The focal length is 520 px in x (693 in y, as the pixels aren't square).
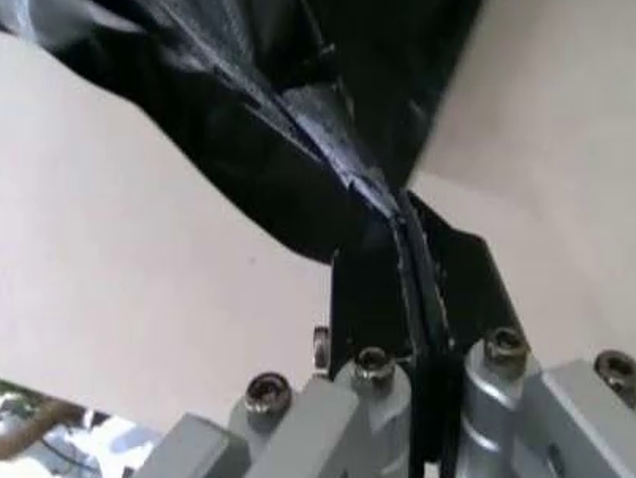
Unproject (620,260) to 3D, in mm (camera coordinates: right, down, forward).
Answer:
(290, 15, 476)

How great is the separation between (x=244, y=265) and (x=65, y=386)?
30.3 cm

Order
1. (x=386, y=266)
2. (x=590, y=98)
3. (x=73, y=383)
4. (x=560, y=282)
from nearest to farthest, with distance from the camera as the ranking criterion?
(x=386, y=266)
(x=590, y=98)
(x=560, y=282)
(x=73, y=383)

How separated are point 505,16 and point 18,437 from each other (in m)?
1.088

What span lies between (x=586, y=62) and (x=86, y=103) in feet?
1.333

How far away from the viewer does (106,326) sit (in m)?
0.594

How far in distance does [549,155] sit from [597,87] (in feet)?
0.181

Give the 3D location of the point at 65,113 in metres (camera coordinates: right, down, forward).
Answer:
(-0.217, -0.081, 0.449)

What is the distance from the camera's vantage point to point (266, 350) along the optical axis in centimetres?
59.0

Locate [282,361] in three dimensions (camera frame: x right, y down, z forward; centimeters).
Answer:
(-4.0, 10.5, 59.7)

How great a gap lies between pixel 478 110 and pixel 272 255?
220 mm

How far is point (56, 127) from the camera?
45.8 centimetres

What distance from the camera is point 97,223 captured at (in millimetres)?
513

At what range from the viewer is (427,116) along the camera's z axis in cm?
35.5

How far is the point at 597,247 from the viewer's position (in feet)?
1.546

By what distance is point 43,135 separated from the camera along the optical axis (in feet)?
1.521

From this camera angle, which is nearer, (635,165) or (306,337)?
(635,165)

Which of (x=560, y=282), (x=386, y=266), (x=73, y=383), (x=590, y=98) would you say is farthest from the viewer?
(x=73, y=383)

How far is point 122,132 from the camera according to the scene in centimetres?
45.4

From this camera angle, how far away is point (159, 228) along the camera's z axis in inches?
20.05

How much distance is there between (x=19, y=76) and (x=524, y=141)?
423 millimetres

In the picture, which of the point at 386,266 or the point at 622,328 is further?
the point at 622,328

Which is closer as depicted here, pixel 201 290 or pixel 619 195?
pixel 619 195
